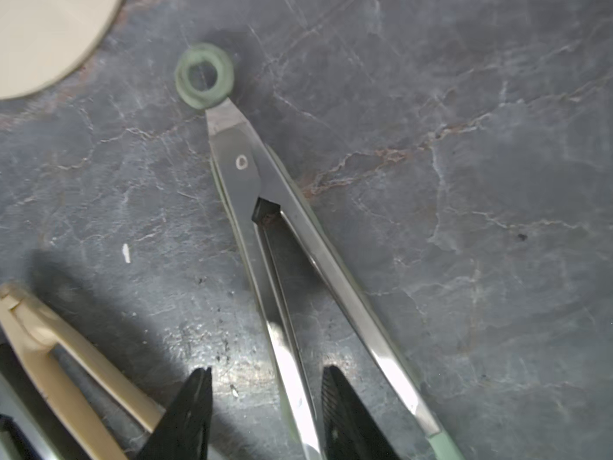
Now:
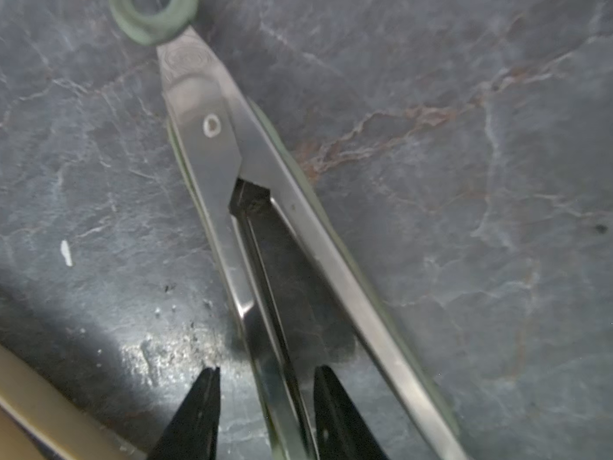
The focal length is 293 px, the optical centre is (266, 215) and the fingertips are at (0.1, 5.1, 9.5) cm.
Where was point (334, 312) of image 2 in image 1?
[327, 300]
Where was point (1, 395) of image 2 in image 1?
[80, 357]
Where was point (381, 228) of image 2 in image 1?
[361, 235]
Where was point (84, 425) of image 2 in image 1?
[133, 390]
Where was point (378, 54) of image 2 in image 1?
[355, 113]
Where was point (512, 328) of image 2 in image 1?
[463, 313]
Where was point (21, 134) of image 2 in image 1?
[100, 166]
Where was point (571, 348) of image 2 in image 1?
[509, 329]
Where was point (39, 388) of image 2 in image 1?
[101, 357]
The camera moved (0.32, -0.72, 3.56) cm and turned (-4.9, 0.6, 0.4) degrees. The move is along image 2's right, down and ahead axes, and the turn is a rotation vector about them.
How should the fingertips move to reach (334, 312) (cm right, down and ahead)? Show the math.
In image 1: (327, 300)
Lens distortion: small
Corrected for the turn = (327, 300) rotated by (4.9, -0.6, -0.4) degrees = (323, 273)
Parallax in y = 273 - 312 = -39 px
Pixels from centre = 273 - 215 = 58 px
Depth = (focal length * move down - pixels from centre * move ahead) / parallax = (293 * (-0.72) - 58 * 3.56) / (-39) = (-210.96 - 206.48) / (-39) = -417.44 / (-39) = 10.7 cm
Right of the camera: about 2.5 cm
Down from the camera: about 3.3 cm
From the fingertips = (right, down, depth) - fingertips = (2.5, 3.3, 10.7) - (0.1, 5.1, 9.5) = (2.4, -1.8, 1.2) cm
Would closing now pinch that exact spot? no
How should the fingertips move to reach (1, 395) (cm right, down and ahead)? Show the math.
In image 1: (80, 357)
Lens distortion: small
Corrected for the turn = (80, 357) rotated by (4.9, -0.6, -0.4) degrees = (83, 329)
Parallax in x = 83 - 1 = 82 px
Pixels from centre = 83 - 266 = -183 px
Depth = (focal length * move right - pixels from centre * move ahead) / parallax = (293 * 0.32 - (-183) * 3.56) / 82 = (93.76 - (-651.48)) / 82 = 745.24 / 82 = 9.1 cm
Right of the camera: about -8.2 cm
Down from the camera: about 5.2 cm
From the fingertips = (right, down, depth) - fingertips = (-8.2, 5.2, 9.1) - (0.1, 5.1, 9.5) = (-8.3, 0.1, -0.4) cm
Would closing now pinch that exact spot? no
